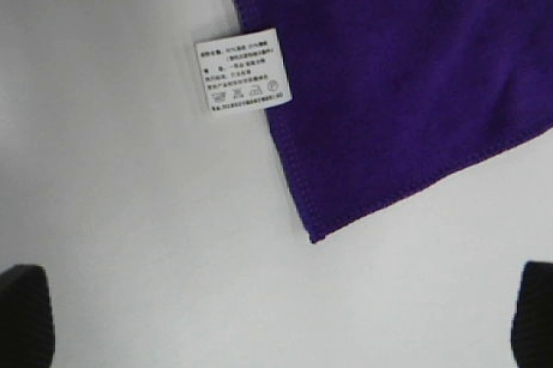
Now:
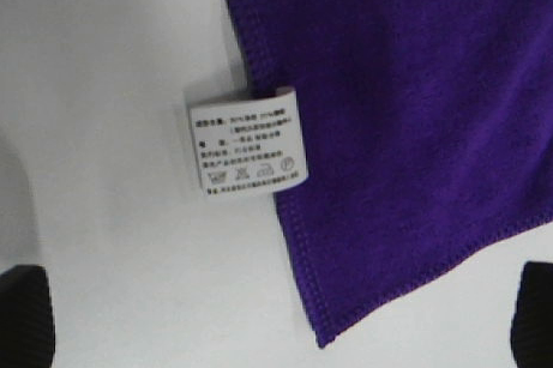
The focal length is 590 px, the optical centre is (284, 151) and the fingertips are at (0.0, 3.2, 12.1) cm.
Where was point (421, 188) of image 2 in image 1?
[391, 117]
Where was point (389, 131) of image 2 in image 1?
[358, 67]
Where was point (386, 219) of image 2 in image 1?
[363, 142]
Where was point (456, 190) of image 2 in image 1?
[422, 120]
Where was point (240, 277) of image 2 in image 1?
[242, 181]
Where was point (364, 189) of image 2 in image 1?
[341, 116]
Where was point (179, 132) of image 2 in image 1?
[189, 64]
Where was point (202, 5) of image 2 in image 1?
out of view
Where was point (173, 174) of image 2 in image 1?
[185, 97]
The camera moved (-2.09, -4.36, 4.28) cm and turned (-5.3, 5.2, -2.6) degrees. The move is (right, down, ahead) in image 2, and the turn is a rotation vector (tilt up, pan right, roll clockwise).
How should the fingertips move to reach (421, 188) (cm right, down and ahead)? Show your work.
Match in image 1: (391, 117)
Lens distortion: small
With the camera's turn undone = (391, 117) rotated by (5.3, -5.2, 2.6) degrees = (340, 66)
Parallax in y = 66 − 188 = -122 px
Pixels from centre = 66 − 151 = -85 px
Depth = (focal length × move down − pixels from centre × move ahead) ÷ parallax = (590 × (-4.36) − (-85) × 4.28) ÷ (-122) = (-2572.4 − (-363.8)) ÷ (-122) = -2208.6 ÷ (-122) = 18.1 cm
Right of the camera = (x − centre x) × depth ÷ focal length = (421 − 284) × 18.1 ÷ 590 = 4.2 cm
Down from the camera = (y − centre y) × depth ÷ focal length = (188 − 151) × 18.1 ÷ 590 = 1.1 cm
Offset = (right, down, depth) − fingertips = (4.2, 1.1, 18.1) − (0.0, 3.2, 12.1) = (4.2, -2.1, 6.0) cm
If I closed now, would that point be between the fingertips? no
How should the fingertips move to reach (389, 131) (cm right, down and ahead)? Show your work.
Match in image 1: (358, 67)
Lens distortion: small
With the camera's turn undone = (358, 67) rotated by (5.3, -5.2, 2.6) degrees = (310, 14)
Parallax in y = 14 − 131 = -117 px
Pixels from centre = 14 − 151 = -137 px
Depth = (focal length × move down − pixels from centre × move ahead) ÷ parallax = (590 × (-4.36) − (-137) × 4.28) ÷ (-117) = (-2572.4 − (-586.36)) ÷ (-117) = -1986.04 ÷ (-117) = 17.0 cm
Right of the camera = (x − centre x) × depth ÷ focal length = (389 − 284) × 17.0 ÷ 590 = 3.0 cm
Down from the camera = (y − centre y) × depth ÷ focal length = (131 − 151) × 17.0 ÷ 590 = -0.6 cm
Offset = (right, down, depth) − fingertips = (3.0, -0.6, 17.0) − (0.0, 3.2, 12.1) = (3.0, -3.8, 4.9) cm
If I closed now, would that point be between the fingertips? no
